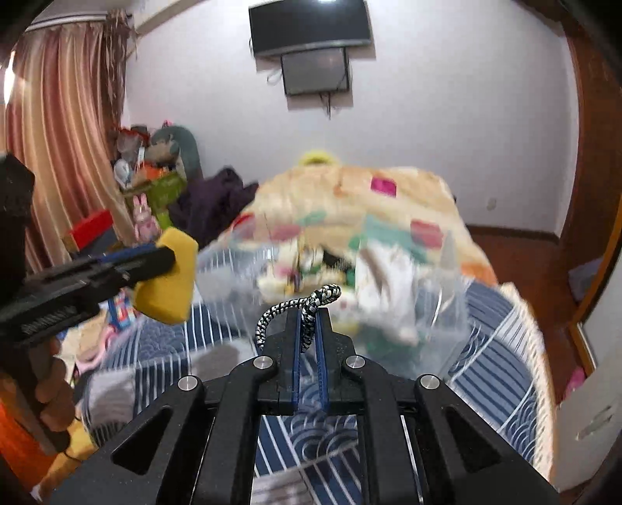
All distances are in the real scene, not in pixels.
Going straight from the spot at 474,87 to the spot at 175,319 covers 71 in.
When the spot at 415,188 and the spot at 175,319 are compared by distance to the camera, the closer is the spot at 175,319.
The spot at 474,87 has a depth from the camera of 37 in.
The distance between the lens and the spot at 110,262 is 4 in.
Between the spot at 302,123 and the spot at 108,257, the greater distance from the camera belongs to the spot at 302,123.
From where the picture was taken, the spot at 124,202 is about 56 in away.
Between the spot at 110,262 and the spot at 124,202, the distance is 74 in.
